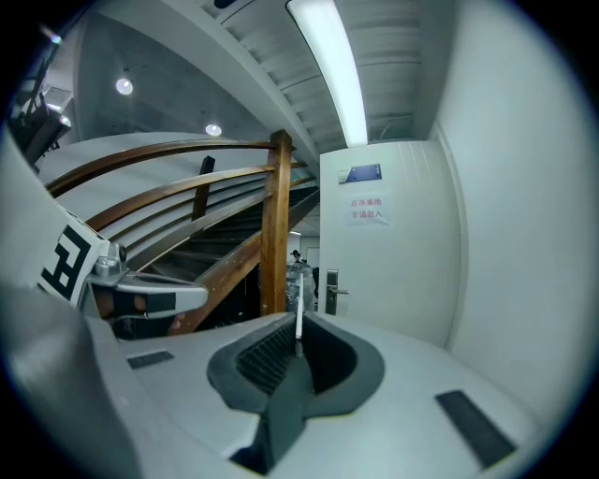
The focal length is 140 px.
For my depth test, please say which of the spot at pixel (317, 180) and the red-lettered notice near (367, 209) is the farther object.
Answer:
the spot at pixel (317, 180)
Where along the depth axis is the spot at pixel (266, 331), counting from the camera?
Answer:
8 cm
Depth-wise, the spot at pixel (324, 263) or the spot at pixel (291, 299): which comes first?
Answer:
the spot at pixel (324, 263)
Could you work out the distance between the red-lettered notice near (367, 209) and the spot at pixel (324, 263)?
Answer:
44 cm
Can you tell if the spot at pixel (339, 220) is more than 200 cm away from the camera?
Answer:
nope
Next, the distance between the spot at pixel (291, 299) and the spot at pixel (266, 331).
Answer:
152 cm
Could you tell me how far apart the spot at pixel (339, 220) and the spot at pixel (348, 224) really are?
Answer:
7 cm
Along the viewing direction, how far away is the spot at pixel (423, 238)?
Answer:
65 cm
